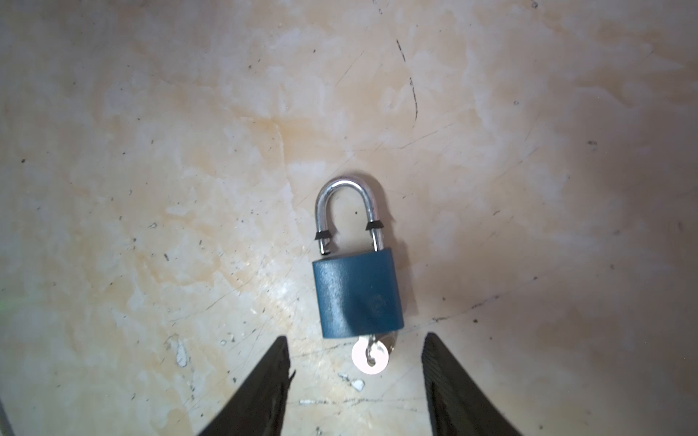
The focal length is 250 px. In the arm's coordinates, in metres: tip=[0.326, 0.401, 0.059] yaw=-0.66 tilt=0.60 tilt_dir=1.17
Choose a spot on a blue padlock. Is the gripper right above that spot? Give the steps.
Blue padlock: pixel (356, 294)
Where the gripper would land: (361, 326)
Gap right in the picture: about -0.002 m
Gap up in the picture: about 0.015 m
Picture right, in the arm's axes = (cos(yaw), sin(yaw)) = (cos(-0.66), sin(-0.66)) = (0.790, -0.613)
Picture up, in the arm's axes = (-sin(yaw), cos(yaw)) = (0.613, 0.790)
Move = gap right * picture right + gap up * picture up = -0.002 * (0.790, -0.613) + 0.015 * (0.613, 0.790) = (0.008, 0.013) m
Goal = tip + move = (0.326, 0.401) + (0.008, 0.013) = (0.334, 0.414) m
Length of the move = sqrt(0.008^2 + 0.013^2) = 0.015 m
Lined up (within 0.02 m)? 0.015 < 0.02, so yes
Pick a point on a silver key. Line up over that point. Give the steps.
Silver key: pixel (372, 356)
Where the gripper would land: (361, 326)
Gap right in the picture: about 0.003 m
Gap up in the picture: about -0.018 m
Picture right, in the arm's axes = (cos(yaw), sin(yaw)) = (cos(-0.66), sin(-0.66)) = (0.790, -0.613)
Picture up, in the arm's axes = (-sin(yaw), cos(yaw)) = (0.613, 0.790)
Move = gap right * picture right + gap up * picture up = 0.003 * (0.790, -0.613) + (-0.018) * (0.613, 0.790) = (-0.009, -0.016) m
Goal = tip + move = (0.326, 0.401) + (-0.009, -0.016) = (0.317, 0.385) m
Length of the move = sqrt((-0.009)^2 + (-0.016)^2) = 0.018 m
Lined up to begin with (within 0.02 m)? 0.018 < 0.02, so yes
